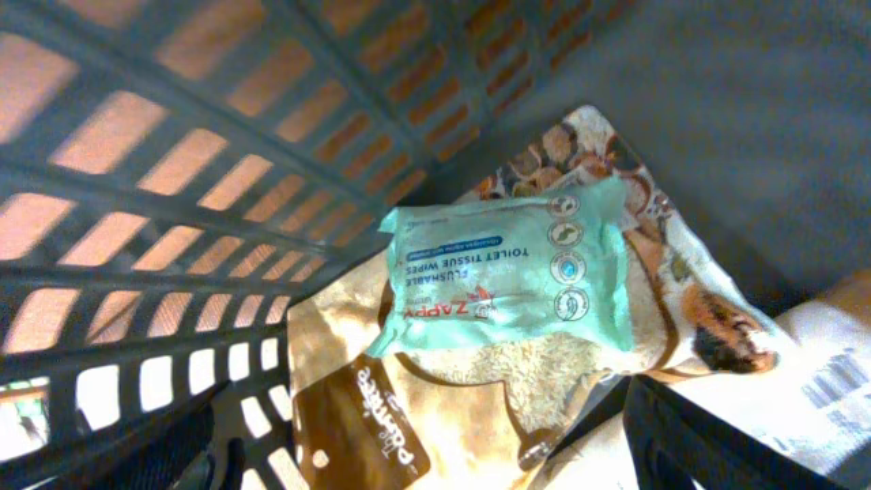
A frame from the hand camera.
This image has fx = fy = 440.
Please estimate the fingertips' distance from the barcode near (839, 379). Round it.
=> Approximately 7 inches.
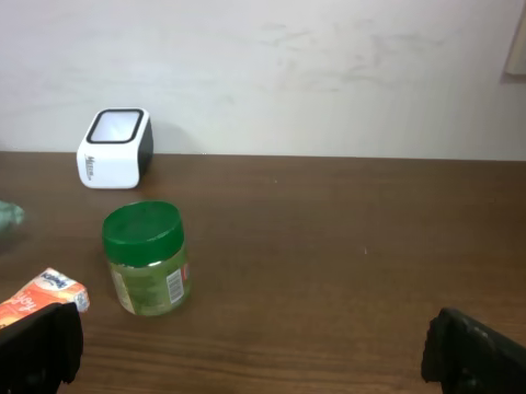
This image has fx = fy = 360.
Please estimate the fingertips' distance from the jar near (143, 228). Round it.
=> Approximately 8 inches.
